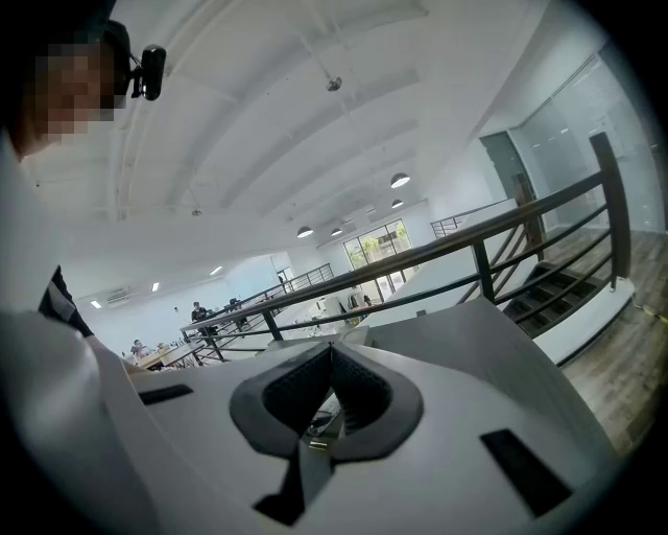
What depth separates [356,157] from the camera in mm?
4263

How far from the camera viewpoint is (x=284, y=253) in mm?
6362

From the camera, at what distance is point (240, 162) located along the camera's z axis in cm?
300.4

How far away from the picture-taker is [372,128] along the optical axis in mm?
3290

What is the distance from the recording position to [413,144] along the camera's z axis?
428.1cm

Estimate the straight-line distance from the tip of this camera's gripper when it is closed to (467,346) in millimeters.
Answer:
545

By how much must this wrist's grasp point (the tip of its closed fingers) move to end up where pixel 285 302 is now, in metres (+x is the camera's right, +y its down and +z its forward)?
(-0.296, 0.183, 0.890)

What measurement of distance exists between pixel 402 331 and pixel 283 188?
546.5 cm

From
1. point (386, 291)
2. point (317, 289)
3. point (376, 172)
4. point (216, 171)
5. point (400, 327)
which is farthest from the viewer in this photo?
point (386, 291)

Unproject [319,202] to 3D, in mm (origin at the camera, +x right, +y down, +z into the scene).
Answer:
(-481, -2587, 6096)

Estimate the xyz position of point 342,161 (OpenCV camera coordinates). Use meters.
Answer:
(0.337, -3.206, 4.308)

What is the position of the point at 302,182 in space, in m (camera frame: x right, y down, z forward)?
(-0.981, -2.781, 4.826)

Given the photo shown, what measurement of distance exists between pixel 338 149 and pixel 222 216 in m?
4.147

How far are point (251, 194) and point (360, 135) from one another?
3659 millimetres

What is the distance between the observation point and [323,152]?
3.794m

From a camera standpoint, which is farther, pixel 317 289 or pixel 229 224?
pixel 229 224

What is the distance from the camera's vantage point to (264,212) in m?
5.469

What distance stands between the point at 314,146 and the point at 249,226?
347.6cm

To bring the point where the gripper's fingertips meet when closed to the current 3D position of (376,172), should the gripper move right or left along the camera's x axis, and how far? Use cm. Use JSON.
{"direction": "right", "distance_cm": 168.3}

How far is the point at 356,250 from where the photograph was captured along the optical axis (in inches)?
298.61

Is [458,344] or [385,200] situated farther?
[385,200]

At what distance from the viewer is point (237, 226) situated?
4868 mm

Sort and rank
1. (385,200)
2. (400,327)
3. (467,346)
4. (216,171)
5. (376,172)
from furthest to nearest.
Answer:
(385,200) → (376,172) → (216,171) → (400,327) → (467,346)

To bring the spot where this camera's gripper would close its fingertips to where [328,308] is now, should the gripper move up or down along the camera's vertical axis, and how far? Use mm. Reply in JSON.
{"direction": "down", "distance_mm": 2576}

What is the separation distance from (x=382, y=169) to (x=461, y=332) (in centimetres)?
633.1

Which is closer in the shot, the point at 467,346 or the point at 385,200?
the point at 467,346

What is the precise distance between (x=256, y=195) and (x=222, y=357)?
4604 mm
